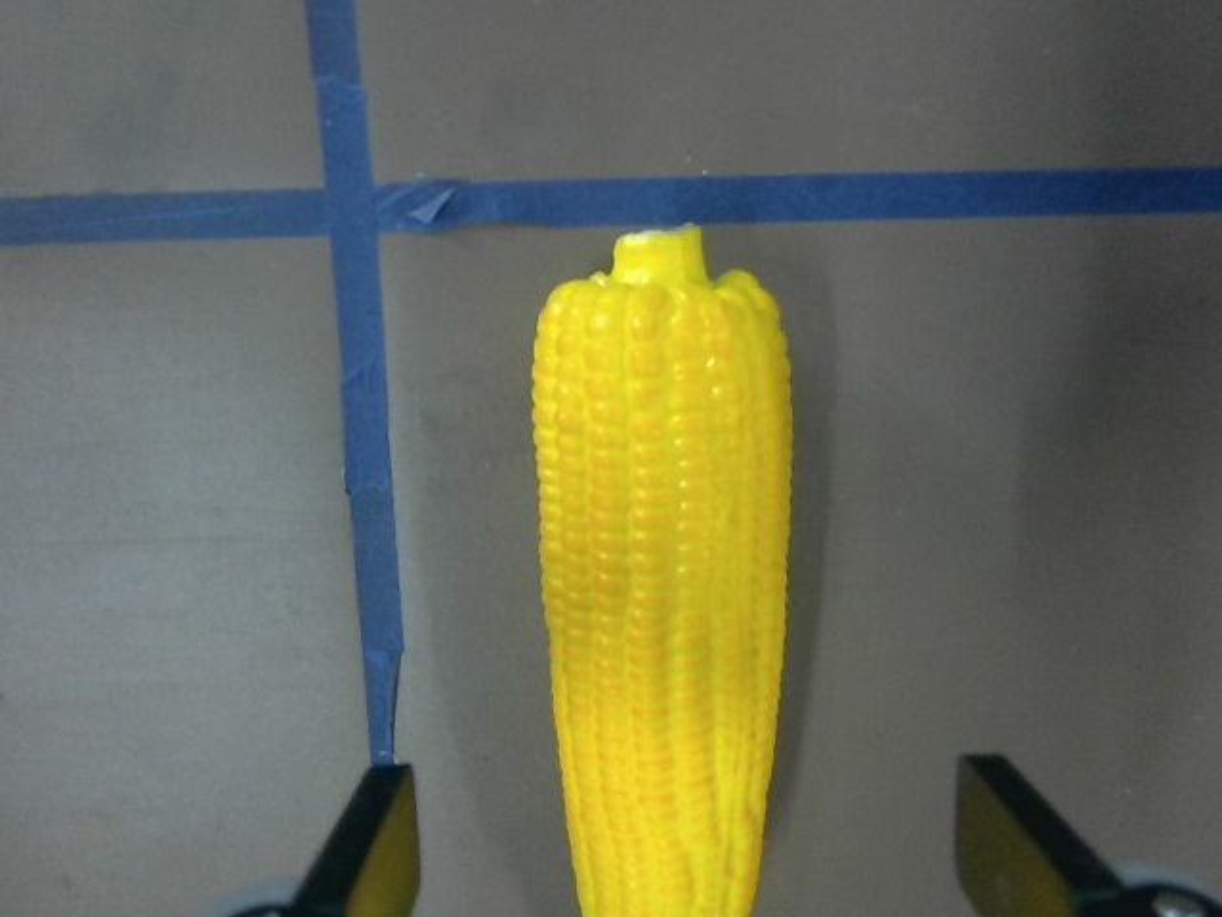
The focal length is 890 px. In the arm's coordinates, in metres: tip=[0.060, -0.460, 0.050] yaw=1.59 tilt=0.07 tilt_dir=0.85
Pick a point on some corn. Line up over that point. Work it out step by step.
Corn: at (663, 419)
Where the gripper would land: (671, 740)
Gap right in the picture ≈ -0.001 m
Gap up in the picture ≈ 0.065 m
Picture right, in the arm's axes = (cos(yaw), sin(yaw)) = (cos(1.59), sin(1.59)) = (-0.019, 1.000)
Picture up, in the arm's axes = (-sin(yaw), cos(yaw)) = (-1.000, -0.019)
Move = gap right × picture right + gap up × picture up = -0.001 × (-0.019, 1.000) + 0.065 × (-1.000, -0.019) = (-0.065, -0.002) m
Goal = tip + move = (0.060, -0.460) + (-0.065, -0.002) = (-0.005, -0.462) m
Length of the move = √((-0.065)² + (-0.002)²) = 0.065 m
Lined up to begin with (within 0.02 m)? 0.065 ≥ 0.02, so no
